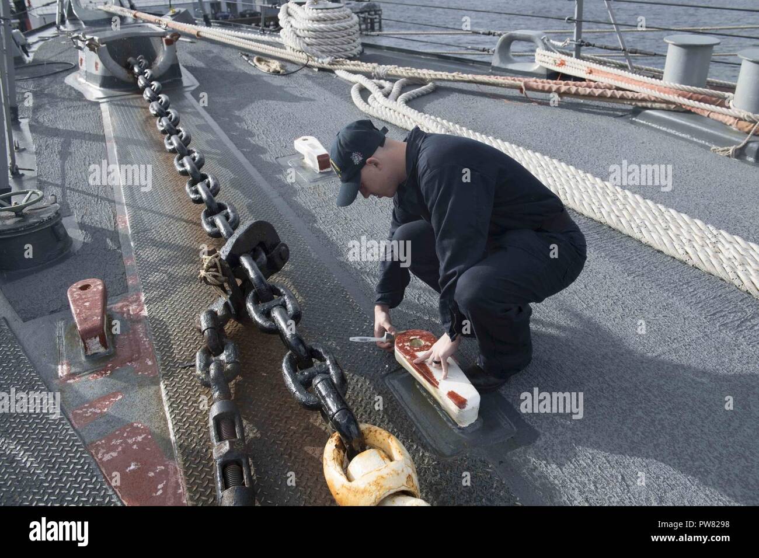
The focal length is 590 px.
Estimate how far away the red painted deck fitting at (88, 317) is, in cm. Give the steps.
Opposite edges: (84, 279), (99, 354)
True span ≈ 25.5 cm
Span in the image = √((99 - 84)² + (354 - 279)²) = 76 px
Depth = focal length × true span / span in the image = 590 × 25.5 / 76 = 198.0 cm
